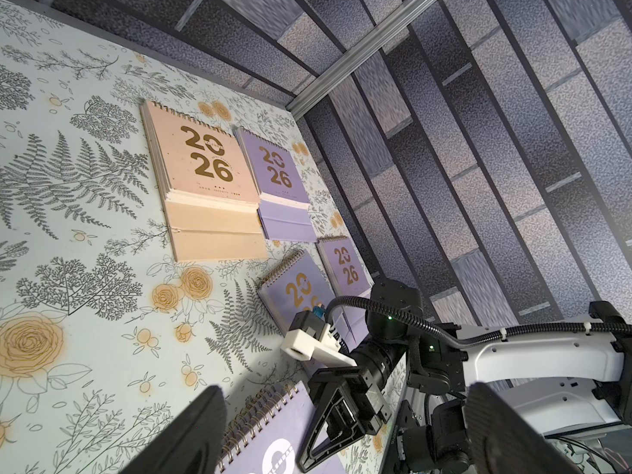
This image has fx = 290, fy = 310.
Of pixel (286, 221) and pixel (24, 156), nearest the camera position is pixel (24, 156).
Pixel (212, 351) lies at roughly 34.2 centimeters from the camera.
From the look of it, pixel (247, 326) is 39.6 centimeters from the camera.
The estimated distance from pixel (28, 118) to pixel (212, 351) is 27.8 centimeters.
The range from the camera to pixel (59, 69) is 34.5 centimeters.
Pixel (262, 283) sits 44.9 centimeters from the camera.
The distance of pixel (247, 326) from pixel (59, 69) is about 34.7 centimeters.
